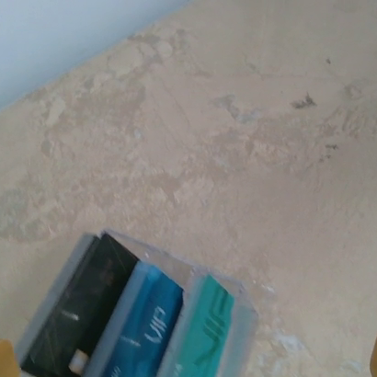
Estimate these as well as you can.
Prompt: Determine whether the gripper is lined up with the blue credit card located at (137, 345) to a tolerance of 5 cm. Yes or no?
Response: No

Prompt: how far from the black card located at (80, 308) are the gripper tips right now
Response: 13.3 cm away.

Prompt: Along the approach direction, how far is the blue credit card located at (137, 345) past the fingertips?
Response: The blue credit card located at (137, 345): 8.8 cm.

